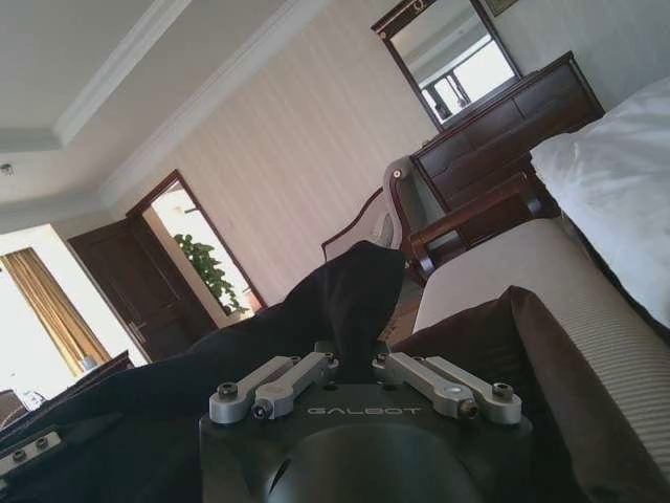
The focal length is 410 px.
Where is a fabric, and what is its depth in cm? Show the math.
Location: (75, 341)
Edge pixels: (38, 319), (68, 299)
Size in pixels = √((68 − 38)² + (319 − 299)²) = 36 px
Actual size ≈ 35.8 cm
Distance = focal length × actual size ÷ size in pixels = 410 × 35.8 ÷ 36 = 407.7 cm
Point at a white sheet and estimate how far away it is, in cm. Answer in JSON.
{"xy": [605, 172], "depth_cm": 66.9}
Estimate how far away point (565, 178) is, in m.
0.812
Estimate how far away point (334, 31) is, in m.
3.249
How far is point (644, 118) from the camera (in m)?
0.905
